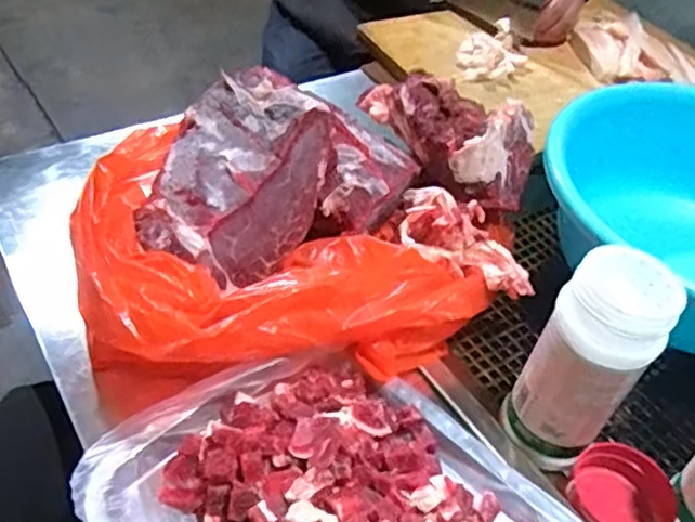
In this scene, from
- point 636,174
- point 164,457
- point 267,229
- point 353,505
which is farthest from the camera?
point 636,174

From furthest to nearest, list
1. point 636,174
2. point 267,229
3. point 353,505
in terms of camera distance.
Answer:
1. point 636,174
2. point 267,229
3. point 353,505

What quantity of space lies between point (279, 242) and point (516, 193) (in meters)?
0.219

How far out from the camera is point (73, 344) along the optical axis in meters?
0.606

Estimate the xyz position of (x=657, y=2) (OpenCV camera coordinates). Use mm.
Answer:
(1036, -863, 2229)

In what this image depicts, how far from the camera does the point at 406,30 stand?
2.695ft

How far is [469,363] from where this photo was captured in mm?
525

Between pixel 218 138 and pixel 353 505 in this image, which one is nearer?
pixel 353 505

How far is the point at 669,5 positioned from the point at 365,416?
2.298 meters

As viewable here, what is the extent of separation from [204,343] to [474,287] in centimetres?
19.8

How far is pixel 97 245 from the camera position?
0.437 meters

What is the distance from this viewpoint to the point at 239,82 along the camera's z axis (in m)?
0.512

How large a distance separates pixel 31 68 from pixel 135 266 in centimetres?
153.4

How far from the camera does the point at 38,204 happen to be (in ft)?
1.938

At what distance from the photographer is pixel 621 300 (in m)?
0.364

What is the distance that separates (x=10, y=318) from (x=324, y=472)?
98.4cm

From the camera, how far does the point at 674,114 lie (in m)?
0.644

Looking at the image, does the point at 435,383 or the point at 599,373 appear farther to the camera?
the point at 435,383

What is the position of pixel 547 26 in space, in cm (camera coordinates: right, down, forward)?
(24.0, -28.1, 80.1)

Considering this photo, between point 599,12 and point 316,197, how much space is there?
631 mm

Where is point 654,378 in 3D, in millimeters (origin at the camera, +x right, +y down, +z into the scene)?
(300, 115, 652)

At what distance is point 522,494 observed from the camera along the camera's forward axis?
0.412 meters

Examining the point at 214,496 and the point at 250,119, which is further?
the point at 250,119
